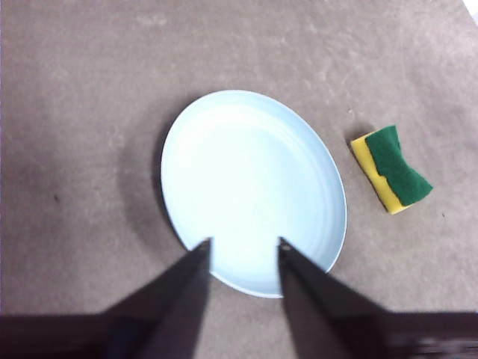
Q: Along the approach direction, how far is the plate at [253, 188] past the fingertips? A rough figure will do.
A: 21cm.
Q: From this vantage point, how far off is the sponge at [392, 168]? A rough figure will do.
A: 40cm.
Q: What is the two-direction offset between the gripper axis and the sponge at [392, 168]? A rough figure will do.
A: Right 17cm, down 6cm.
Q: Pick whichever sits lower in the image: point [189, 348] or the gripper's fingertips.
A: Point [189, 348].
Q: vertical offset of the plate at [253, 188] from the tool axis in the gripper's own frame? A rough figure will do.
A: Down 5cm.
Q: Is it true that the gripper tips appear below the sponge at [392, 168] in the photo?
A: Yes.
